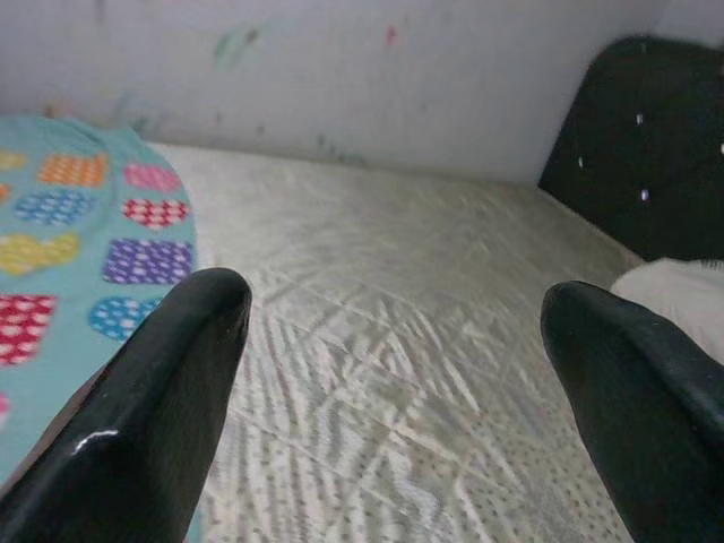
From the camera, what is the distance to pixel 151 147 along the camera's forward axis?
1144 mm

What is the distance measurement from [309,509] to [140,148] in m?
0.970

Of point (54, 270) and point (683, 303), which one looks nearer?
point (54, 270)

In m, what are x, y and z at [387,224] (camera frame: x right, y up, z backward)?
(0.052, 0.107, -1.125)

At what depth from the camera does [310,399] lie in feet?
1.961

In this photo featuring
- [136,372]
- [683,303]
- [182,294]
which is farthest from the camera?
[683,303]

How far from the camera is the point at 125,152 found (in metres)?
1.075

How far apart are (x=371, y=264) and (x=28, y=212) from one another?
618 millimetres

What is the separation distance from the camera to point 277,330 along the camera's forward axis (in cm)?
69.8

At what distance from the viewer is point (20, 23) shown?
40.82 inches

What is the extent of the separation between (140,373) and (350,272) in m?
0.829

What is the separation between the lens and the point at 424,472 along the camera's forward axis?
1.777 feet

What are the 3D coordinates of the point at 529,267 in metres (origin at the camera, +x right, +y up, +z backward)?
(0.396, 0.002, -1.109)

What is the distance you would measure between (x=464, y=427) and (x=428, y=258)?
18.36 inches

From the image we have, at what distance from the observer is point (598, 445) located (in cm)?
8.1

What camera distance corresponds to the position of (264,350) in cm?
65.5

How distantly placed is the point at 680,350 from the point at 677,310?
3.471 ft

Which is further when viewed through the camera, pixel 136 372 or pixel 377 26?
pixel 377 26

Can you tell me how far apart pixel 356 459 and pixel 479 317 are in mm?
415

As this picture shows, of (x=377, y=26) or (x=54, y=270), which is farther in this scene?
(x=377, y=26)

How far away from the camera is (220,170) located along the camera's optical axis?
116.4cm

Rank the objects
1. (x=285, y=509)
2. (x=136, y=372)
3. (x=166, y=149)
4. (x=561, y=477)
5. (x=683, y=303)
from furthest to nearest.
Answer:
1. (x=166, y=149)
2. (x=683, y=303)
3. (x=561, y=477)
4. (x=285, y=509)
5. (x=136, y=372)

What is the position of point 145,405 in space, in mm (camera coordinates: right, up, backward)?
(-29, -18, -60)
